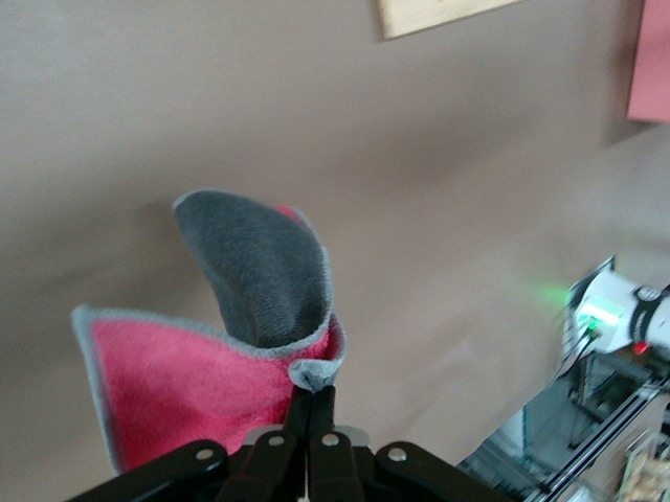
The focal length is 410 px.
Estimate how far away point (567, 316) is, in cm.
98.5
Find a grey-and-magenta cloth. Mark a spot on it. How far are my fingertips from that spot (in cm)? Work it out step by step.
Where the fingertips would meet: pixel (312, 408), depth ≈ 16.4 cm
Grey-and-magenta cloth: pixel (175, 382), depth ≈ 16.0 cm
Forward = object depth − fingertip depth = 16.0 − 16.4 = -0.4 cm
Right of the fingertips ≈ -5.4 cm
Down from the fingertips ≈ -1.2 cm
Total distance = √(forward² + right² + down²) = √((-0.4)² + (-5.4)² + (-1.2)²) = 5.5 cm
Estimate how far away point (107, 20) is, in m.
0.35
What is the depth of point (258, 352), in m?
0.16
